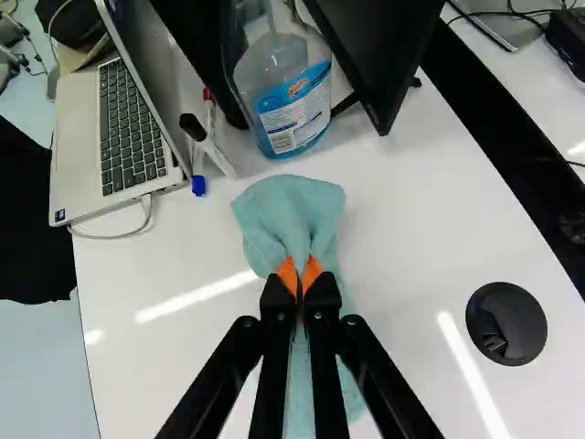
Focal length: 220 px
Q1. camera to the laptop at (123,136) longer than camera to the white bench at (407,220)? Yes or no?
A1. yes

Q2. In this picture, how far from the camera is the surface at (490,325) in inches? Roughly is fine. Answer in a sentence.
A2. The depth of the surface at (490,325) is 9 inches.

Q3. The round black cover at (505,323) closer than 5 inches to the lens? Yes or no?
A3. no

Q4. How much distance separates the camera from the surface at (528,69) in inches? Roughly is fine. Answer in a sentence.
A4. From the viewpoint of this photo, the surface at (528,69) is 12 inches away.

